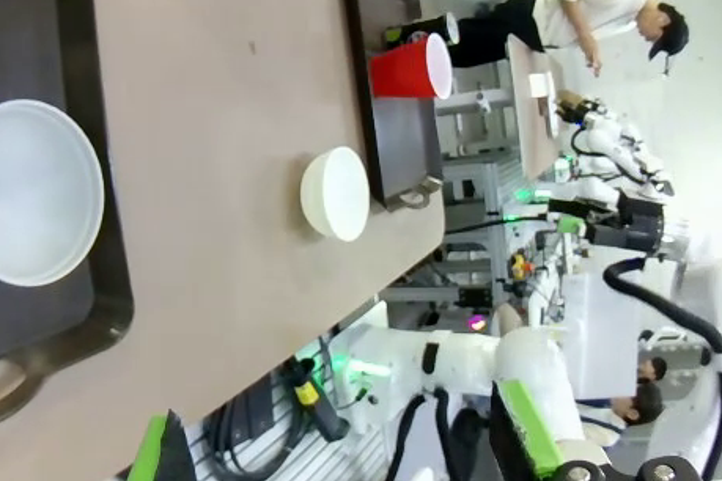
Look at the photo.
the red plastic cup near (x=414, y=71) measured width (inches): 3.1
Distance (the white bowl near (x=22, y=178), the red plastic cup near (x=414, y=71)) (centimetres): 59.2
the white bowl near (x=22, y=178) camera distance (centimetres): 36.1
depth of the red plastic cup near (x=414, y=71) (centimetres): 80.2
